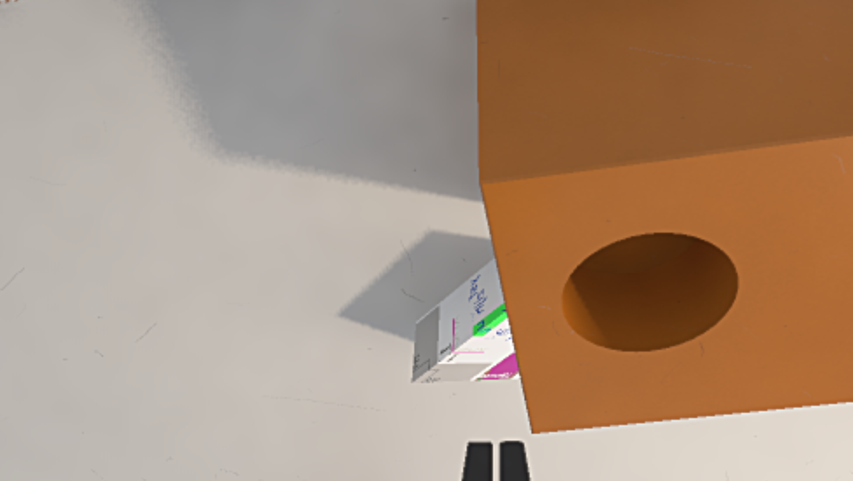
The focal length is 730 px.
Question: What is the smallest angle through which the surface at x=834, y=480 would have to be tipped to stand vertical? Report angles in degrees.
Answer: 90 degrees.

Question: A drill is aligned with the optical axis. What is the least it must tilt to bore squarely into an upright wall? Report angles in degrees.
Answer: 46 degrees.

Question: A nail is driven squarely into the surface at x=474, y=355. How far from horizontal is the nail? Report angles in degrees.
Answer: 63 degrees.

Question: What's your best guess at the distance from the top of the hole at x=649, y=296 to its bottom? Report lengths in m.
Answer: 0.022 m.

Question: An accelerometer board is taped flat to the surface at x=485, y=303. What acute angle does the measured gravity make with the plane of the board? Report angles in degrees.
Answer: 0 degrees.

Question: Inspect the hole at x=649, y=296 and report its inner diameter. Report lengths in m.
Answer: 0.033 m.

